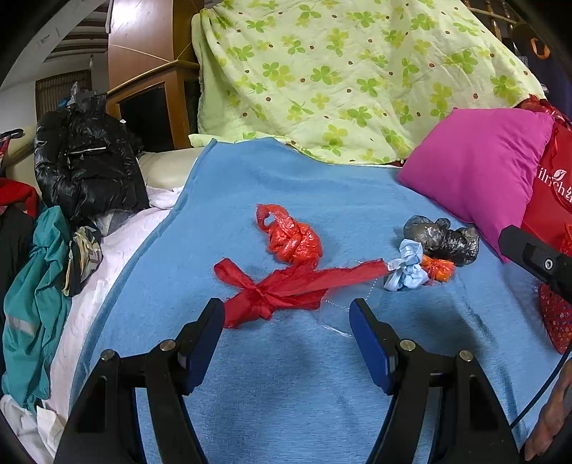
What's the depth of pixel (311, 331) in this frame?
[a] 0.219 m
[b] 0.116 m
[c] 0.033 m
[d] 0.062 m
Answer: a
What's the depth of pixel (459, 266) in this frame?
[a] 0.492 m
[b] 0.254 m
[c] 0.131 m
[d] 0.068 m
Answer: b
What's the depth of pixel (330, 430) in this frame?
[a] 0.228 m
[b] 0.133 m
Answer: b
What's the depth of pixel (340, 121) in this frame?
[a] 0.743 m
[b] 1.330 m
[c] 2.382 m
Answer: a
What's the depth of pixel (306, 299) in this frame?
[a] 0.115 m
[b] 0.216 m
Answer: b
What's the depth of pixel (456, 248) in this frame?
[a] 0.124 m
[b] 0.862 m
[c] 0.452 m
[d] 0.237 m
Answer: d
